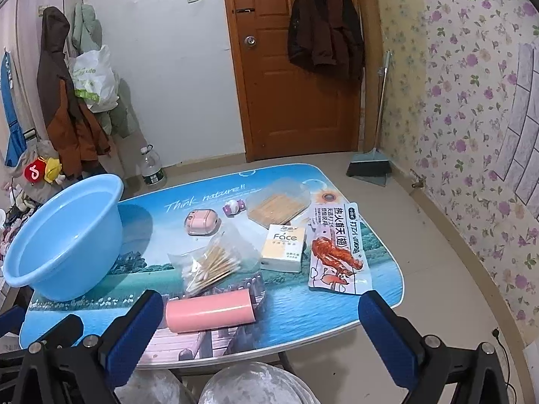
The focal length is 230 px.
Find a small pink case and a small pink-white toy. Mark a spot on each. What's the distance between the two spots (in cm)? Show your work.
Small pink case: pixel (201, 221), depth ≈ 32.2 cm
Small pink-white toy: pixel (233, 206), depth ≈ 35.6 cm
Offset across the image ≈ 4.7 cm
Depth offset = 35.6 - 32.2 = 3.4 cm
Total distance = sqrt(offset across the image^2 + depth offset^2) = sqrt(4.7^2 + 3.4^2) = 5.8 cm
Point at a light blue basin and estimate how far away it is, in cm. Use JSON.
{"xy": [75, 256], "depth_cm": 20.3}
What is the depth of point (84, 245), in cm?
21.2
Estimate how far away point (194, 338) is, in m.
0.211
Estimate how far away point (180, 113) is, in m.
1.433
